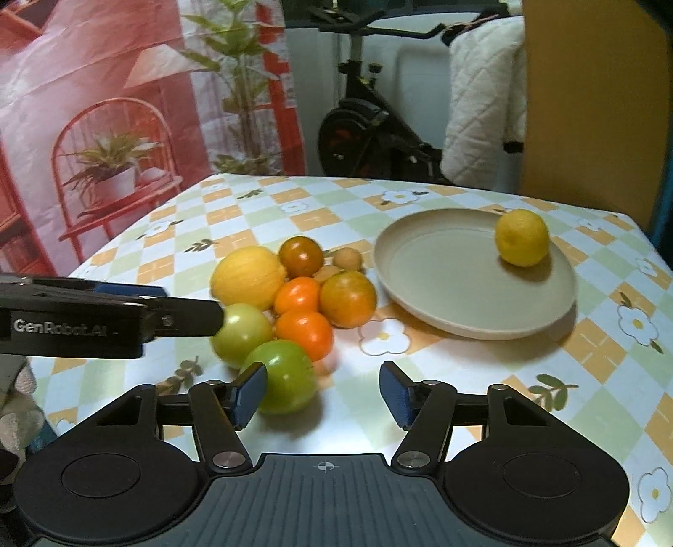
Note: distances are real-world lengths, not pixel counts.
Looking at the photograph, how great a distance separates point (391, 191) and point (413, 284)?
24.1 cm

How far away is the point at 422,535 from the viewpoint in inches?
1.42

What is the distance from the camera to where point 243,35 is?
0.774 meters

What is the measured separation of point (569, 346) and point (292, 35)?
5.397 ft

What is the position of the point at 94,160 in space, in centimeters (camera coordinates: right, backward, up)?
(-69.5, -69.8, 40.7)

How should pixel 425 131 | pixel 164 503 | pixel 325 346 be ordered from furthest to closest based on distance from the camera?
pixel 425 131
pixel 325 346
pixel 164 503

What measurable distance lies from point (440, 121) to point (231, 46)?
0.905 metres

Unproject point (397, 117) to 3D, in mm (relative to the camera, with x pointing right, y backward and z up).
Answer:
(281, -1038, 677)

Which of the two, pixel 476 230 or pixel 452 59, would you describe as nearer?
pixel 476 230

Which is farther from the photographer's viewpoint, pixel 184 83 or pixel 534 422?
pixel 184 83

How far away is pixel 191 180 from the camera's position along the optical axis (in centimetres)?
95.2

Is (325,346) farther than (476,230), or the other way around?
(476,230)

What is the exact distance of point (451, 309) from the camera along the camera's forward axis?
23.7 centimetres

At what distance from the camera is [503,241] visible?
0.251 metres

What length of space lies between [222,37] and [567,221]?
1089mm

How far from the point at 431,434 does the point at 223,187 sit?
603mm

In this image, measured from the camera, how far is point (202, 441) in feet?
0.207

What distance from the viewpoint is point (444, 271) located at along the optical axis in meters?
0.275

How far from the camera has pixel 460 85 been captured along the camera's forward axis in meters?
0.627

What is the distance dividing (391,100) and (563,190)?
109.8 cm

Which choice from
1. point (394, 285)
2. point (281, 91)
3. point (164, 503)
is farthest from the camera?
point (281, 91)

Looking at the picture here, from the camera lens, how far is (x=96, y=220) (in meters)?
0.789

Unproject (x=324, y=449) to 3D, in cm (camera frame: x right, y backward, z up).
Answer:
(0.0, -16.9, -9.0)
